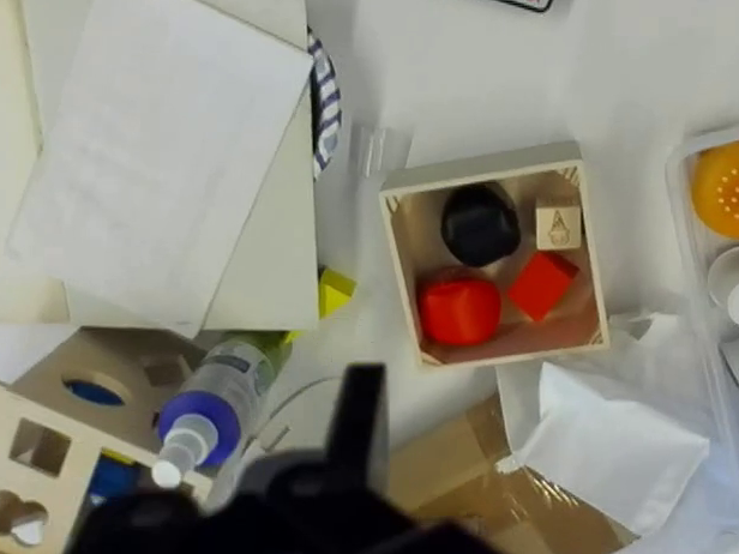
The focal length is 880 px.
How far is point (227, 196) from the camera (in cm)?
59.7
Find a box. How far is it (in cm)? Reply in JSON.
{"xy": [540, 170], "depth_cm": 57.0}
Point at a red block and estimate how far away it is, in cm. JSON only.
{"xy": [546, 278], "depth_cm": 60.9}
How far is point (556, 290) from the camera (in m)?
0.610
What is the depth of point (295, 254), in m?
0.618
